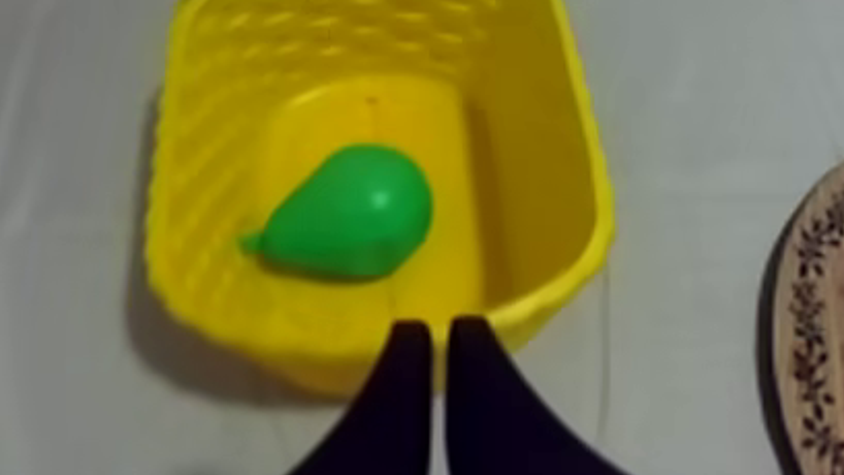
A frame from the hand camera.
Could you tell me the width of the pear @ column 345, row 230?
8.3 cm
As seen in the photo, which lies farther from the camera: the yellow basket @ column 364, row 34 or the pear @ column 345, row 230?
the yellow basket
